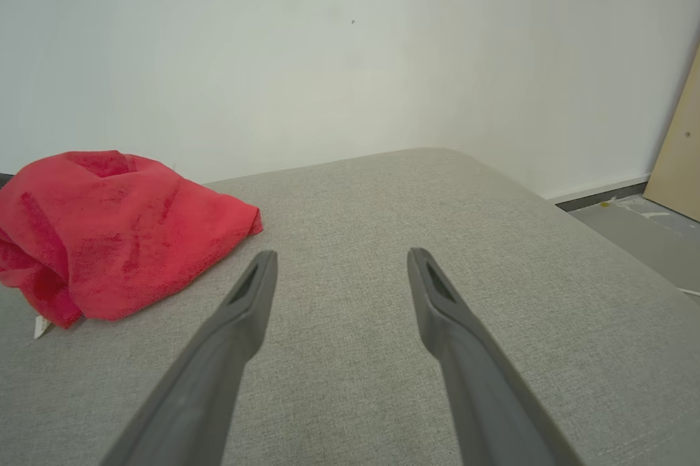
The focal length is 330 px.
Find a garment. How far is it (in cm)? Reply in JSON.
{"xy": [103, 231], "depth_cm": 24.5}
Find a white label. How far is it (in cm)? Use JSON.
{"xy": [43, 323], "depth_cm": 26.0}
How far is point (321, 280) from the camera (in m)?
0.283
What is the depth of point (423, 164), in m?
0.492
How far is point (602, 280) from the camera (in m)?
0.268
